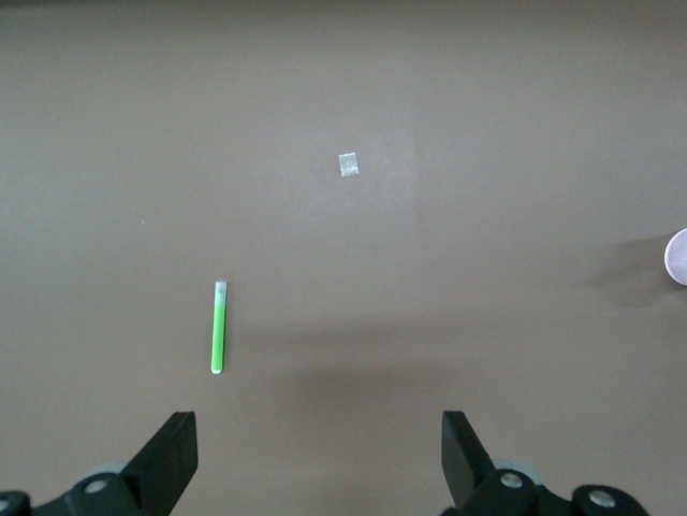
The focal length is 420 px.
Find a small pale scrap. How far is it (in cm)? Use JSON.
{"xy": [347, 160], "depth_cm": 57.1}
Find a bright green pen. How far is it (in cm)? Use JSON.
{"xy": [220, 285], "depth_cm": 59.0}
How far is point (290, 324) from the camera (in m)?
0.59
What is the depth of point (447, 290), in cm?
57.8
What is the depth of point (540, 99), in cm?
55.2
